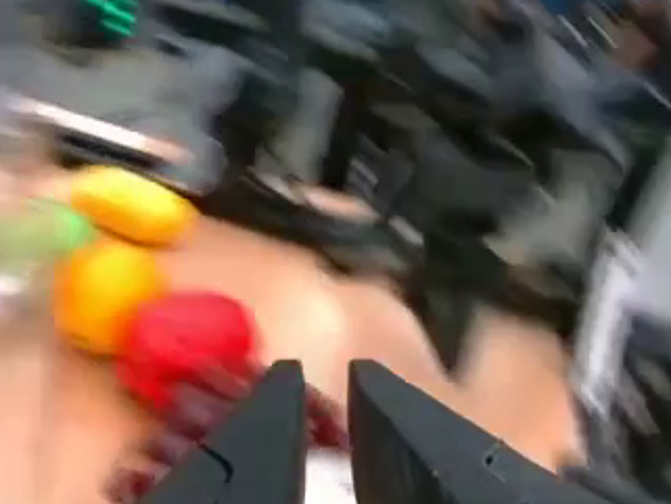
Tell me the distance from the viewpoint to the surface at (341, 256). 68.2 centimeters
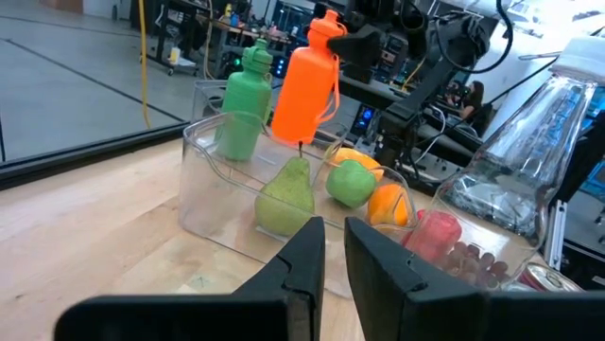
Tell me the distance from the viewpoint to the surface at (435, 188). 71.0 centimeters
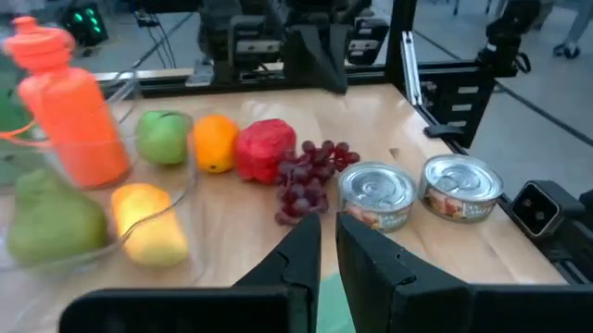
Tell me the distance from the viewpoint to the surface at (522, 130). 208.8 centimeters
